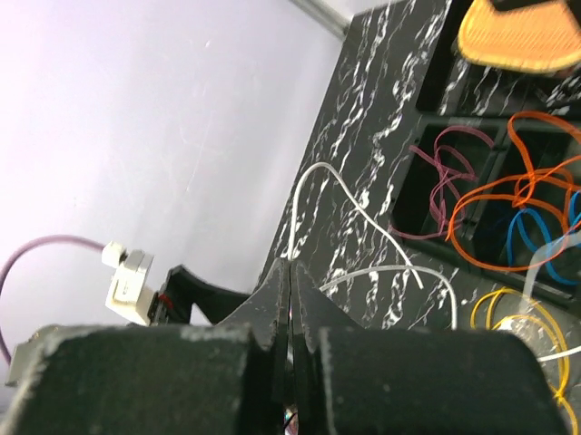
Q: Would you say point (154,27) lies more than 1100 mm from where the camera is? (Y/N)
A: N
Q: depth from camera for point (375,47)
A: 730 mm
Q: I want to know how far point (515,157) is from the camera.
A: 394 mm
